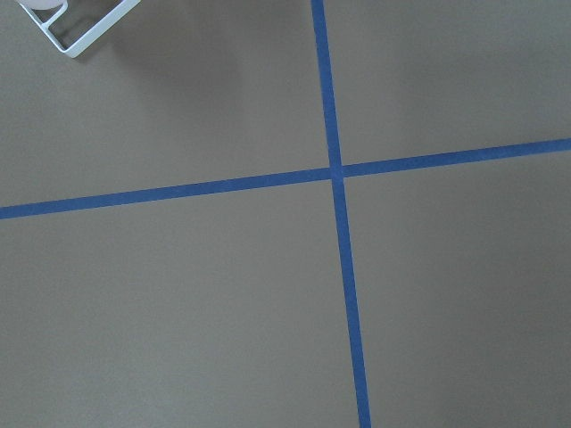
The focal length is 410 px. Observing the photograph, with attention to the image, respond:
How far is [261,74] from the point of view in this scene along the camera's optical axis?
33.9 centimetres

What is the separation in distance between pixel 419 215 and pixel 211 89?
0.657ft

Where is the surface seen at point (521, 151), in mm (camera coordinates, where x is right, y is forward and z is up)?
(193, 340, 54)

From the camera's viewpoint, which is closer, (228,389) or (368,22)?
(368,22)

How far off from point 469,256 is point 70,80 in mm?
361

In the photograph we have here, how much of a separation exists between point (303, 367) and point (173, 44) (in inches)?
11.46

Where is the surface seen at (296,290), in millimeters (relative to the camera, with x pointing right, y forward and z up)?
(9, 350, -62)

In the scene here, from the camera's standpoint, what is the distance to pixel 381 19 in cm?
33.5

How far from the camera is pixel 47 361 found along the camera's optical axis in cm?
35.8

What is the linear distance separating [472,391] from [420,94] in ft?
0.833

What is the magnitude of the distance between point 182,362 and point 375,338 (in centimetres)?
16.6

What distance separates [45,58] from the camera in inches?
13.44

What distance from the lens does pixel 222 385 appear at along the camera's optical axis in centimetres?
35.7

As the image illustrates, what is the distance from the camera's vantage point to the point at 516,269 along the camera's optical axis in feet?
1.134

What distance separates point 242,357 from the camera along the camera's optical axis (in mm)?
355

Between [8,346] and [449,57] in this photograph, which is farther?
[8,346]

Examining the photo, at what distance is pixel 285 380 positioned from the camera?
35.5cm

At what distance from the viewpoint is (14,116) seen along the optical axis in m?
0.345

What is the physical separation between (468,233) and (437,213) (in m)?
0.031

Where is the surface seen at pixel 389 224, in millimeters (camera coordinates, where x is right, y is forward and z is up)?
(86, 345, -6)
